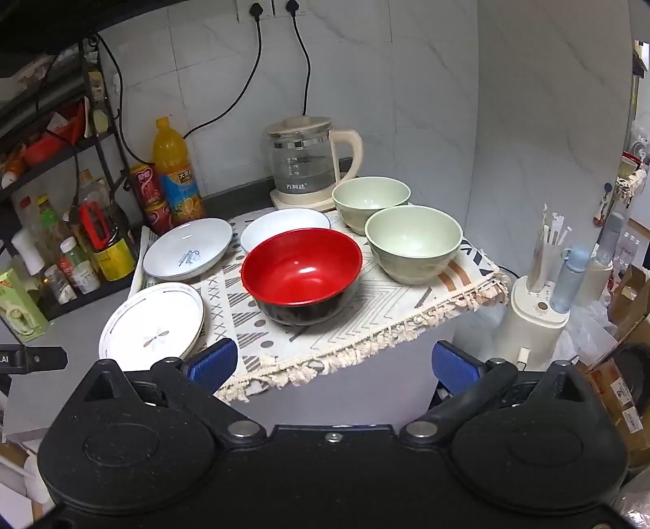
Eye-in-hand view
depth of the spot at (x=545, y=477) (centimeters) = 3.4
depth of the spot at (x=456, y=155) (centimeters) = 99.3
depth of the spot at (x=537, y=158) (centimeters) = 77.2
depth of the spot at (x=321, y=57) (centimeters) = 62.6
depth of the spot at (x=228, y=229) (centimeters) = 57.6
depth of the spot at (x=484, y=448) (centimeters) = 4.6
